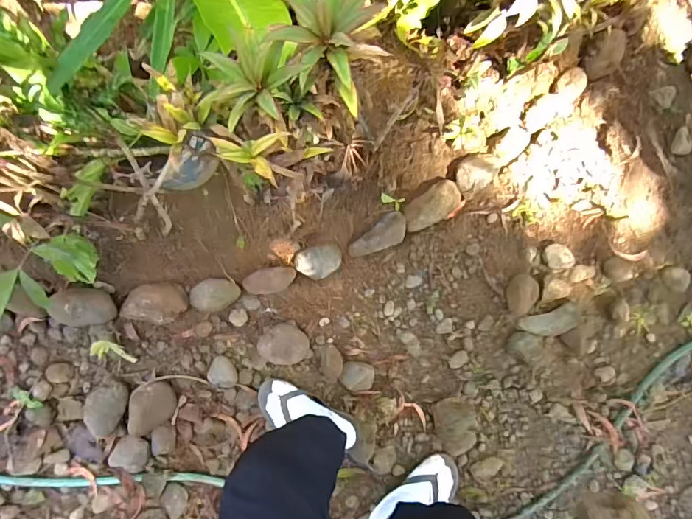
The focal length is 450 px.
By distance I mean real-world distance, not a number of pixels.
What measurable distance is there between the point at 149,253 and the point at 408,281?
0.61m

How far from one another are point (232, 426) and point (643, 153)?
124.3 cm

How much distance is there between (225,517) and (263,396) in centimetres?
47.7

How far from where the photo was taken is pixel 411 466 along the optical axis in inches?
42.07

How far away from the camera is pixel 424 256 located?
43.92 inches

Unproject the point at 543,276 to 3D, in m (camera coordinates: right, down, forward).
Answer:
(0.477, 0.040, 1.126)

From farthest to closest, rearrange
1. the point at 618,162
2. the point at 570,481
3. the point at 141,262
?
the point at 618,162 > the point at 570,481 > the point at 141,262

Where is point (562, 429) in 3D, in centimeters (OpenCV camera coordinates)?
(51.0, 40.2, 110.0)

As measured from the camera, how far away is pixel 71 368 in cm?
99.2

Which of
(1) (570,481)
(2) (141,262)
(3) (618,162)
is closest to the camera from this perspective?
(2) (141,262)

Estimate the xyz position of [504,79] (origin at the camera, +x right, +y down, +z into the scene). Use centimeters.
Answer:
(38.8, -44.4, 113.6)

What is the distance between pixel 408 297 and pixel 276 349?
13.38 inches

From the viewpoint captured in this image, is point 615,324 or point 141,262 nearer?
point 141,262

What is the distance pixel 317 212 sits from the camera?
40.76 inches

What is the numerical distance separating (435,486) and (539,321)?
0.45 meters

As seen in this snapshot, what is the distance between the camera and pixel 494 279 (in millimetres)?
1126

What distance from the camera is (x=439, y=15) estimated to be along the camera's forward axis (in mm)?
1045

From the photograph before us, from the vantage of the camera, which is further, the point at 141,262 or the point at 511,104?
the point at 511,104

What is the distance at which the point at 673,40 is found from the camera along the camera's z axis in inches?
49.81

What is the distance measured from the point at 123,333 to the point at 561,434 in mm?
1051

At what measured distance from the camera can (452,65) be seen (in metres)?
1.16

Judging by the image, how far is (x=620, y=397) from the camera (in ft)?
3.64
